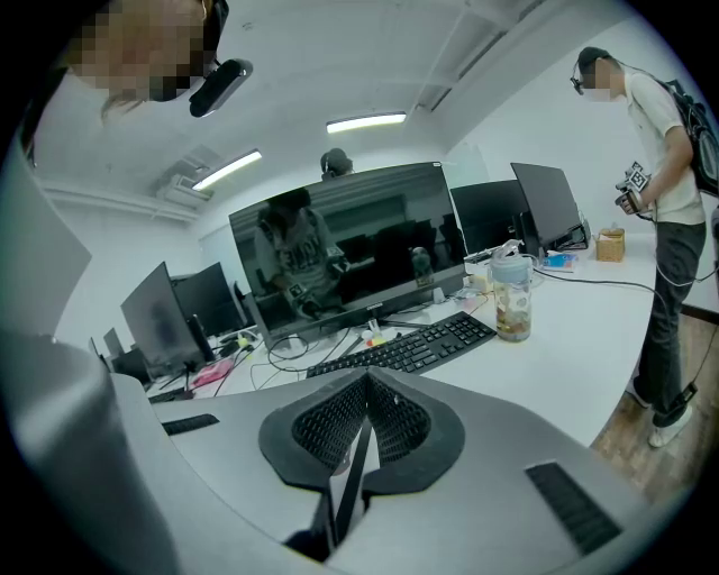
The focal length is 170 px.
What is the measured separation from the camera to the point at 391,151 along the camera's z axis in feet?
8.246

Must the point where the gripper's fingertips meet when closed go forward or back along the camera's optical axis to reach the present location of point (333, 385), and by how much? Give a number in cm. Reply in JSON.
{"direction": "back", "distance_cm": 2.4}

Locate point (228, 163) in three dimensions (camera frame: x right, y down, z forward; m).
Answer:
(-1.870, -1.692, 1.619)

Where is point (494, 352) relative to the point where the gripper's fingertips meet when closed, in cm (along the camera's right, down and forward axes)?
(25.4, 7.1, 16.3)

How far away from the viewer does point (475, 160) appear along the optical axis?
79.32 inches

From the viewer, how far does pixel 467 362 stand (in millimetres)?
276

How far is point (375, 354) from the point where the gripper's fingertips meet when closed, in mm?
280

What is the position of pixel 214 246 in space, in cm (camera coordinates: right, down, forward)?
(-278.5, -75.4, 245.5)

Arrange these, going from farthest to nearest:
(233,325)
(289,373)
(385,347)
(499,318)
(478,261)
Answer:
(478,261) > (233,325) > (289,373) > (385,347) > (499,318)

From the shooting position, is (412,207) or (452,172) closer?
(412,207)

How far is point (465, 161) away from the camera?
2.197 m

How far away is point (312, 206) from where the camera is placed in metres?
0.376

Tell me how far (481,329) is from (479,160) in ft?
9.910

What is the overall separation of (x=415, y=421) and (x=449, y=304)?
51.0cm

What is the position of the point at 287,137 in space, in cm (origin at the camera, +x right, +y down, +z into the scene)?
(-137.3, -261.1, 222.0)

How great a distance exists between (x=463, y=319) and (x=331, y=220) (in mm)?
402

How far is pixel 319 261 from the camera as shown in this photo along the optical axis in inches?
15.94

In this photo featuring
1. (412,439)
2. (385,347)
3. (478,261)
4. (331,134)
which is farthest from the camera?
(331,134)

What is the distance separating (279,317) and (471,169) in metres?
3.275

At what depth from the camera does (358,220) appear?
1.311ft

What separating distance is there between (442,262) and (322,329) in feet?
1.442

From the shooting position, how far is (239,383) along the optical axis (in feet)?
1.335

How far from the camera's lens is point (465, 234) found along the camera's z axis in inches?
30.56

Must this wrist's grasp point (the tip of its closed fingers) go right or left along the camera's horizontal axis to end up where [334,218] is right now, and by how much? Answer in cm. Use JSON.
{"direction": "left", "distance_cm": 7.0}

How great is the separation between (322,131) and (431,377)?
11.841ft

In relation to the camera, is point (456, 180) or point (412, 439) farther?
point (456, 180)

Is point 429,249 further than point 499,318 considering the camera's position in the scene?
Yes
